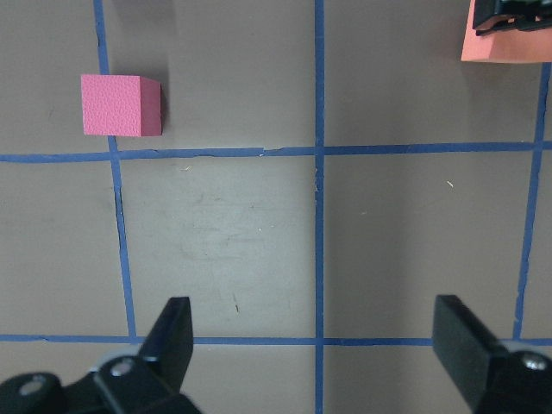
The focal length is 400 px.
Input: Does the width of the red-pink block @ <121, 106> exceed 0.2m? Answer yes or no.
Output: No
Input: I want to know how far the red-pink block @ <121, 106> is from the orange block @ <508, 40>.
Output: Approx. 0.371m
